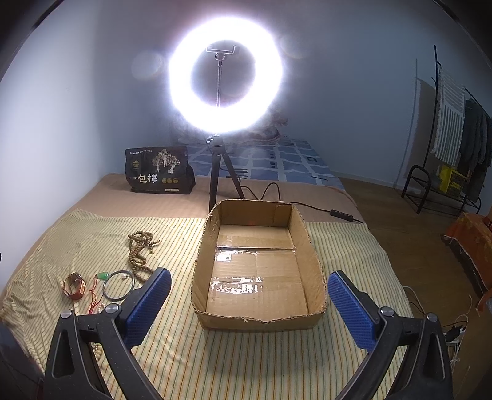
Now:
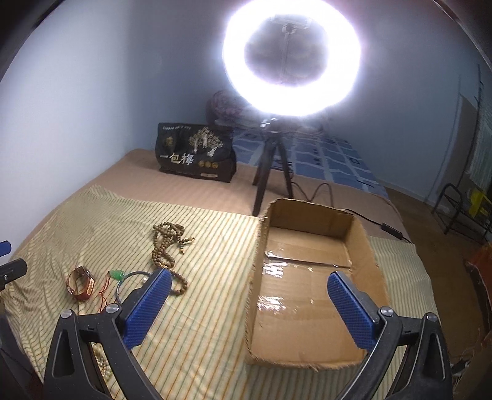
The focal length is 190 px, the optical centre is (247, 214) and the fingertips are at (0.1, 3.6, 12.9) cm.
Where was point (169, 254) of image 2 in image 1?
[142, 255]
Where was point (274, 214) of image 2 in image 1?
[222, 213]
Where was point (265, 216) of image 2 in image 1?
[210, 214]
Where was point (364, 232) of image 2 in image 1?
[300, 217]
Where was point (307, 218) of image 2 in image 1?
[251, 213]
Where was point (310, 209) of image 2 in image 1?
[251, 205]
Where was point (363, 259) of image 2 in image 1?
[300, 240]
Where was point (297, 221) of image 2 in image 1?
[242, 217]
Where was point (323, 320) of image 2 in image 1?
[268, 292]
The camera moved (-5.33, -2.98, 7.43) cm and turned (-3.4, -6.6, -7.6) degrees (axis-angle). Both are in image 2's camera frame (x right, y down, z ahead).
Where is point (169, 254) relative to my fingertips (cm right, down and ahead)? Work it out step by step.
Match in image 1: (142, 255)
Lens distortion: large, but it has little effect on this depth
With the camera's turn undone = (142, 255) rotated by (3.4, 6.6, 7.6) degrees = (166, 230)
Parallax in y = 230 - 254 = -24 px
Pixels from centre = 230 - 214 = 16 px
Depth = (focal length · move down - pixels from centre · move ahead) / parallax = (190 · (-2.98) - 16 · 7.43) / (-24) = (-566.2 - 118.88) / (-24) = -685.08 / (-24) = 28.5 cm
Right of the camera ≈ -12.7 cm
Down from the camera ≈ 6.6 cm
Offset = (right, down, depth) - fingertips = (-12.7, 6.6, 28.5) - (0.1, 3.6, 12.9) = (-12.8, 3.0, 15.6) cm
Is that point where the fingertips would close? no
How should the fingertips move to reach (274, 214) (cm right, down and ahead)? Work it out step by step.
Match in image 1: (222, 213)
Lens distortion: small
With the camera's turn undone = (222, 213) rotated by (3.4, 6.6, 7.6) degrees = (245, 200)
Parallax in x = 245 - 274 = -29 px
Pixels from centre = 245 - 247 = -2 px
Depth = (focal length · move right - pixels from centre · move ahead) / parallax = (190 · (-5.33) - (-2) · 7.43) / (-29) = (-1012.7 - (-14.86)) / (-29) = -997.84 / (-29) = 34.4 cm
Right of the camera = (x - centre x) · depth / focal length = (274 - 247) · 34.4 / 190 = 4.9 cm
Down from the camera = (y - centre y) · depth / focal length = (214 - 214) · 34.4 / 190 = 0.0 cm
Offset = (right, down, depth) - fingertips = (4.9, 0.0, 34.4) - (0.1, 3.6, 12.9) = (4.8, -3.6, 21.5) cm
Is that point where the fingertips would close? no
